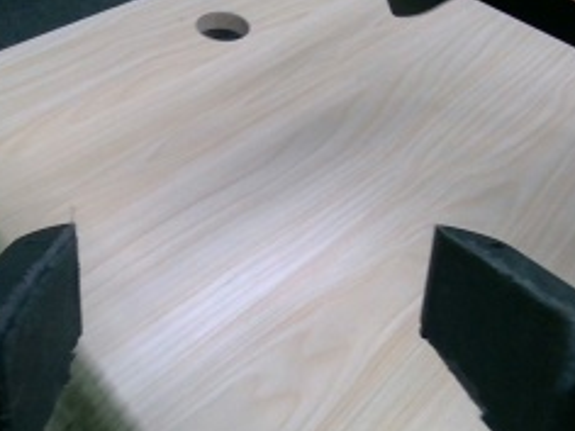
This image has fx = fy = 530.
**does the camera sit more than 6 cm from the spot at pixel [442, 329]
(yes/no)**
Yes

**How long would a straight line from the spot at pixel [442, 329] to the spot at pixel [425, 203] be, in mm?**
293

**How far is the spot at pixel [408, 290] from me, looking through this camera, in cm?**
33.6

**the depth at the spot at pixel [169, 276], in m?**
0.311

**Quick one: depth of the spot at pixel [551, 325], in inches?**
3.0

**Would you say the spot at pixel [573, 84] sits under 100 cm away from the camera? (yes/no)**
Yes

